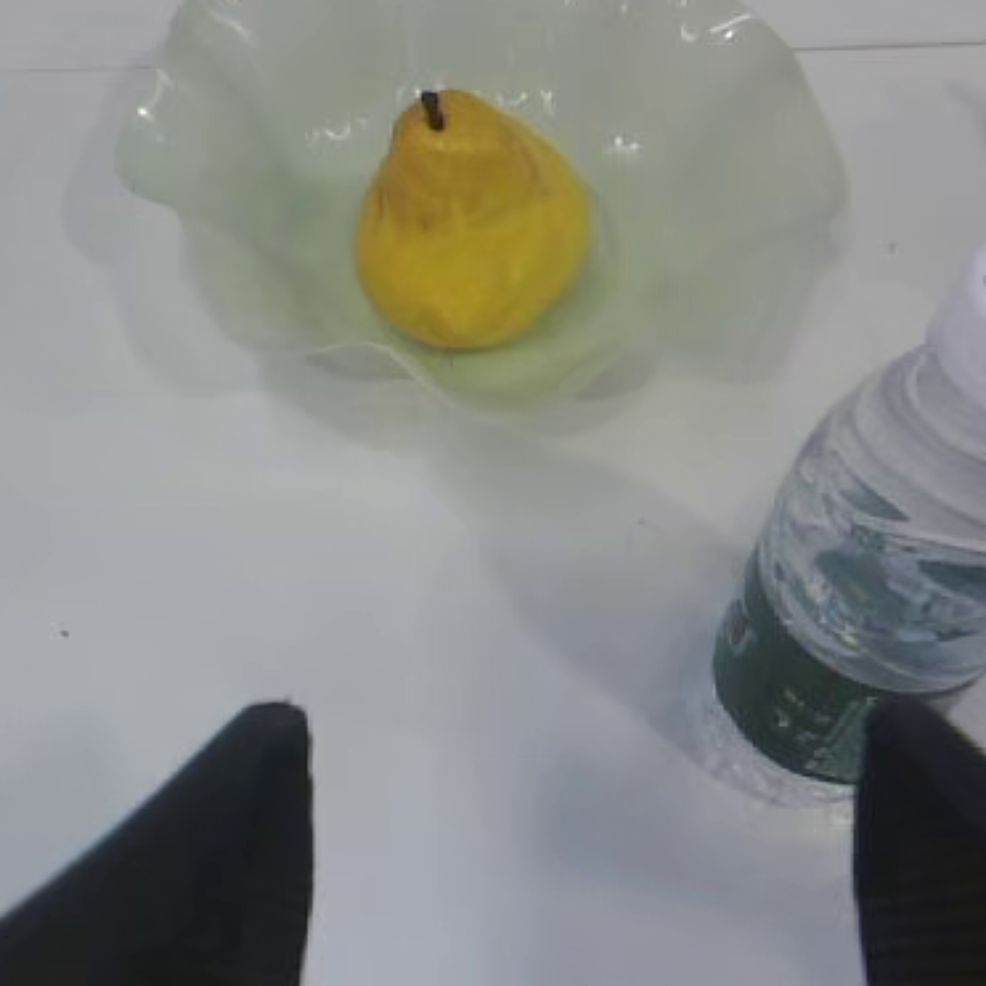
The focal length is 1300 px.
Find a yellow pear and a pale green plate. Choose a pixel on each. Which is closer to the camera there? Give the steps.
Yellow pear: at (473, 221), depth ≈ 37.0 cm
Pale green plate: at (679, 107), depth ≈ 45.5 cm
Depths: 37.0 < 45.5
Closer: yellow pear
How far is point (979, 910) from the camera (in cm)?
9.0
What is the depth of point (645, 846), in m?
0.337
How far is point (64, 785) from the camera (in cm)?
33.2
